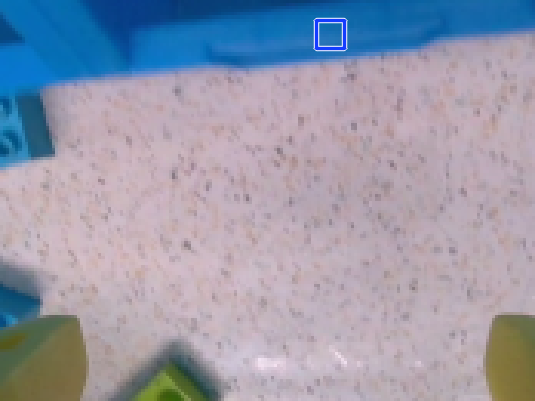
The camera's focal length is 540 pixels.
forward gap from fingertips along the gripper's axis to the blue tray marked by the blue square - 96 millimeters
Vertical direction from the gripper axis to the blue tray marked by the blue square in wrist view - Up
